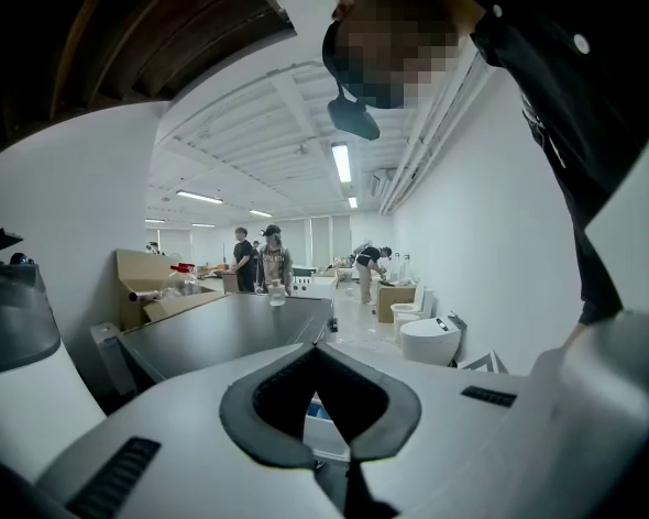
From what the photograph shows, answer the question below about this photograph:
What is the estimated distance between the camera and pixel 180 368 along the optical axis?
22.0 cm

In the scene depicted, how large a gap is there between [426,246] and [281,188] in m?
3.612

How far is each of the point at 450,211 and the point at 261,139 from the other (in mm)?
2695

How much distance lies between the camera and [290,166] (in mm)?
2840

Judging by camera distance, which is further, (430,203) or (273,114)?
(430,203)

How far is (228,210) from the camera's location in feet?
13.835

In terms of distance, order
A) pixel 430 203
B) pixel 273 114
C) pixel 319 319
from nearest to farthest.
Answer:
1. pixel 319 319
2. pixel 273 114
3. pixel 430 203

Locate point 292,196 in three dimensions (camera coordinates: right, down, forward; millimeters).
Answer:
(-903, -1798, 4417)

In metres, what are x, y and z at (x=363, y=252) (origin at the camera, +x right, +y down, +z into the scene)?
(0.837, -0.154, 3.482)

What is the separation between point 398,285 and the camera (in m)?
2.866

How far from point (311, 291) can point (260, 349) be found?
343.8 cm

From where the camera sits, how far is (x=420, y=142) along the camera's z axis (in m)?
1.583

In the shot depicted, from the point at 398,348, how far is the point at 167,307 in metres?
2.585

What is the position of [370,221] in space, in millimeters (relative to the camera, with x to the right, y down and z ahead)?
(1313, -1090, 4592)

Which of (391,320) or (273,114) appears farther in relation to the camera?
(391,320)

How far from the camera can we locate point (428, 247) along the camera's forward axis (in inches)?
99.75

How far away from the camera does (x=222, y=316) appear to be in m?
0.508

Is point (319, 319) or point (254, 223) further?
point (254, 223)

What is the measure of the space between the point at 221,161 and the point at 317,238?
124.41 inches

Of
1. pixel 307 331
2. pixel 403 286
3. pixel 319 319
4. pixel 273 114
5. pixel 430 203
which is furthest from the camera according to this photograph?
pixel 403 286

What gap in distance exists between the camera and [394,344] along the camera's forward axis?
2187 mm

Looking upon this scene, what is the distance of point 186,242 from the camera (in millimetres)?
4193

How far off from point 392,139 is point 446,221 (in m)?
1.377
